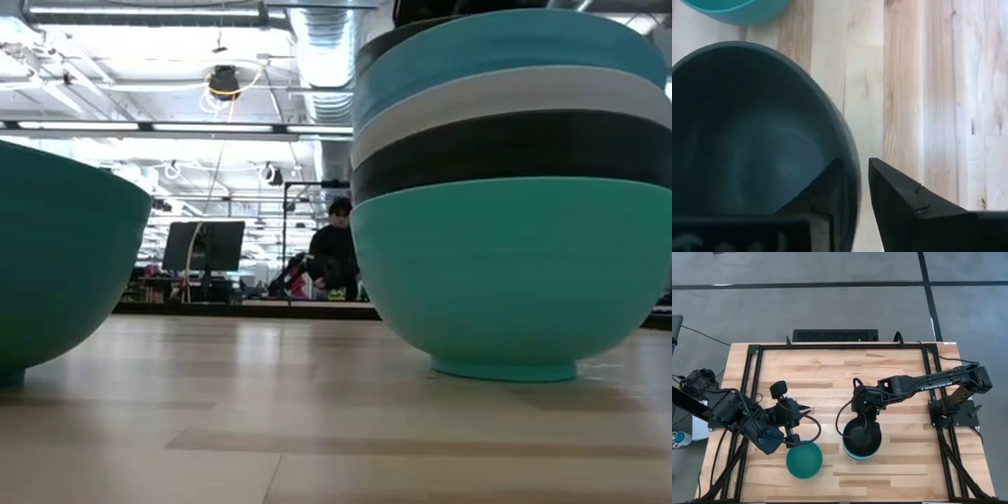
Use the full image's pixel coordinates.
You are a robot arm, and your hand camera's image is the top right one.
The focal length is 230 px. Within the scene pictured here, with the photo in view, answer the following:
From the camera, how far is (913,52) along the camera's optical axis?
262mm

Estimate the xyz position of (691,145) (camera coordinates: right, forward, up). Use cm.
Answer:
(-10.0, 14.8, -1.3)

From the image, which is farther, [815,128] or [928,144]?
[928,144]

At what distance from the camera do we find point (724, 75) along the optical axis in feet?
0.45

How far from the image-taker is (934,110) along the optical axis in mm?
251

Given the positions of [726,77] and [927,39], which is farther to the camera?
[927,39]

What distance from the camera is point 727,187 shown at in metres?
0.15

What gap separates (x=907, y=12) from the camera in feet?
0.88

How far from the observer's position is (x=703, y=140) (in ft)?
0.50

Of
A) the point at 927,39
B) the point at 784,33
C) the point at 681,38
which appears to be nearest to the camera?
the point at 927,39

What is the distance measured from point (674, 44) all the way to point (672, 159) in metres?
0.26

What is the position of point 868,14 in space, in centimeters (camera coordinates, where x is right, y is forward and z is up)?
(3.5, 27.6, 13.5)

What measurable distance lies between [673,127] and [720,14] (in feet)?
0.48

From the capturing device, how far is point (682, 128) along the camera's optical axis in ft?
0.47

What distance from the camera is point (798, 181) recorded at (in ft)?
0.48

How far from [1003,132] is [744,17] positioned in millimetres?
299

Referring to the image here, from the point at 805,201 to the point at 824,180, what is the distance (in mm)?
15

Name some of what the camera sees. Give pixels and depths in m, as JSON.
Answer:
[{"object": "black bowl", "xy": [735, 154], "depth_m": 0.160}]
